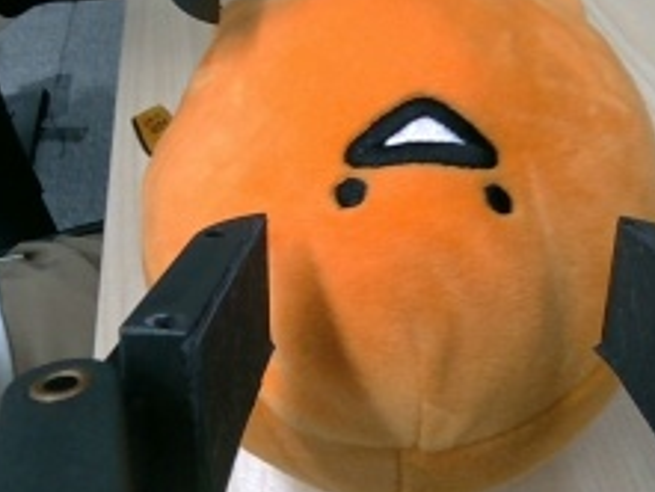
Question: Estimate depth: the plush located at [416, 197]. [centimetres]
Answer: 11.1

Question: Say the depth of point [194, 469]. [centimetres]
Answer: 7.2

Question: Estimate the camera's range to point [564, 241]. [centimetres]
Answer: 10.9

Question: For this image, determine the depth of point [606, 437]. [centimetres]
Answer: 17.4

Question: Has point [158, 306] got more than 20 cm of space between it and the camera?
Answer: no

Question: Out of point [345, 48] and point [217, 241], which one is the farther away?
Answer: point [345, 48]

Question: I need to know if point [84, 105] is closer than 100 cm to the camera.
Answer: no

